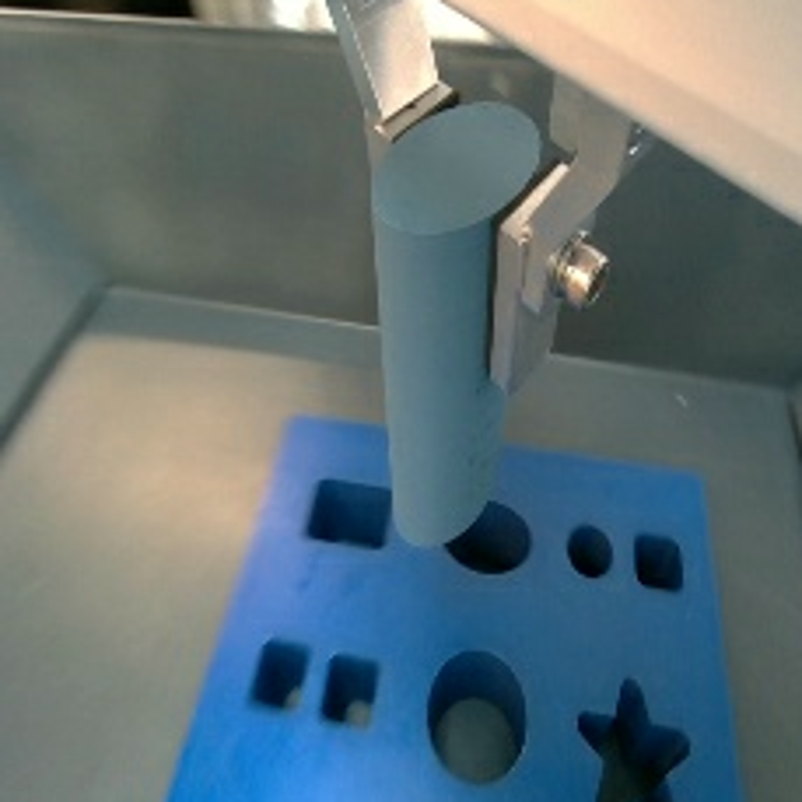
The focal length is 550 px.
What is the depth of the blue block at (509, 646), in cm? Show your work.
Actual size ≈ 22.8 cm
Edges: (218, 646), (719, 646)
Size in the image = 719 - 218 = 501 px
Distance = focal length * actual size / size in the image = 550 * 22.8 / 501 = 25.0 cm
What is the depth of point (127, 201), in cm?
39.9
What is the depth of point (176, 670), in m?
0.296
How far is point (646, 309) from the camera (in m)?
0.375
